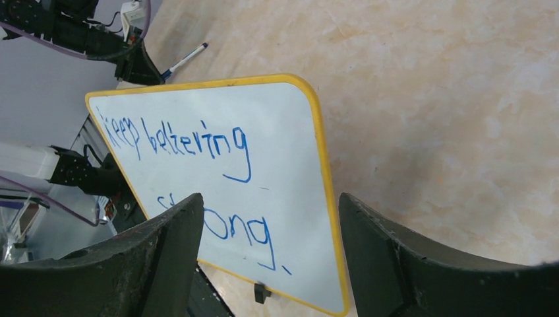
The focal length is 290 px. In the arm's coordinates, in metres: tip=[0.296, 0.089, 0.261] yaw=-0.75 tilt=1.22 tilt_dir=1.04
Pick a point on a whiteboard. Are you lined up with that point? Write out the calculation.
Whiteboard: at (222, 139)
Spot straight below the gripper: (374, 227)
Error right in the picture ≈ -0.099 m
Error up in the picture ≈ 0.075 m
Picture right, in the arm's axes = (cos(yaw), sin(yaw)) = (cos(-0.75), sin(-0.75)) = (0.732, -0.682)
Picture up, in the arm's axes = (-sin(yaw), cos(yaw)) = (0.682, 0.732)
Move = error right * picture right + error up * picture up = -0.099 * (0.732, -0.682) + 0.075 * (0.682, 0.732) = (-0.021, 0.122) m
Target = tip + move = (0.296, 0.089) + (-0.021, 0.122) = (0.275, 0.211) m
Distance to move = sqrt((-0.021)^2 + 0.122^2) = 0.124 m
Lined up (within 0.02 m)? 0.124 >= 0.02, so no
